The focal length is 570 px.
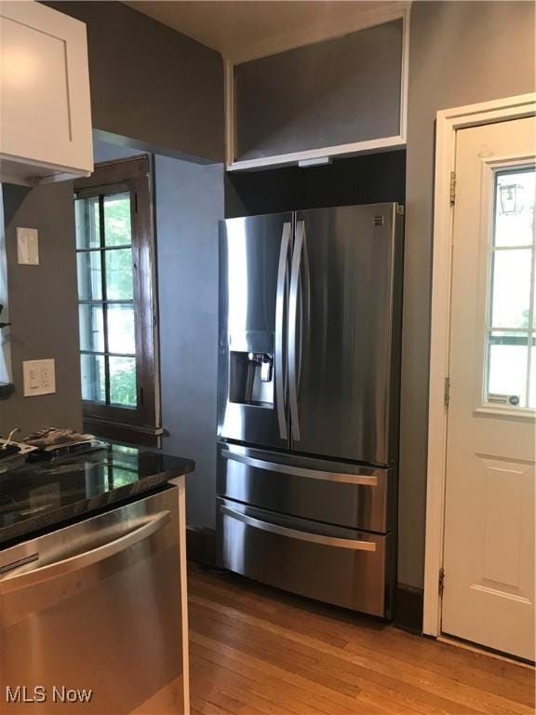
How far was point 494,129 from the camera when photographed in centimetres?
219

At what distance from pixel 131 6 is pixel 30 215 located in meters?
0.99

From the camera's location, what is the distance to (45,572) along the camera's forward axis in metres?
1.33

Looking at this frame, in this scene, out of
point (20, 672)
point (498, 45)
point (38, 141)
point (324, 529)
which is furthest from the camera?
point (324, 529)

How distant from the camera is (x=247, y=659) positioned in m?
2.34

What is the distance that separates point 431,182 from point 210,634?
2137 millimetres

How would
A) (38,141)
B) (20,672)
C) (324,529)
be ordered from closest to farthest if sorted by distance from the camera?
(20,672)
(38,141)
(324,529)

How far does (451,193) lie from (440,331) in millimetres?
556

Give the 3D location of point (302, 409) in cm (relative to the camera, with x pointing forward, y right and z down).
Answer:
(258, 16, 23)

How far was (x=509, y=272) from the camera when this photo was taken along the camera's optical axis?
2229mm

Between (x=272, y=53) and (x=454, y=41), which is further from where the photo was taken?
(x=272, y=53)

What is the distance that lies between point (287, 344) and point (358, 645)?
1.33 meters

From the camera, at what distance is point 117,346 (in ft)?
11.4

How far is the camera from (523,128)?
6.97 feet

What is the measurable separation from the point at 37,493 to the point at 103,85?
161cm

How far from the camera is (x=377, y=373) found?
2.40 metres

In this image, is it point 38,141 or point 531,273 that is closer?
point 38,141

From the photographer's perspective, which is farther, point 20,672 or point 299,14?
point 299,14

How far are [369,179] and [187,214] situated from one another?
3.32 ft

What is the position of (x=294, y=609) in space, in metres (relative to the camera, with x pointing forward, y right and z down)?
(2.72, 0.13, 1.19)

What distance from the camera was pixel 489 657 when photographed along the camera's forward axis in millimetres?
2350

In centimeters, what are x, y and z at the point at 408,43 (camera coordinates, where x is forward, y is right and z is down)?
(232, 57, -127)

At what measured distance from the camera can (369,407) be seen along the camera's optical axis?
242 cm
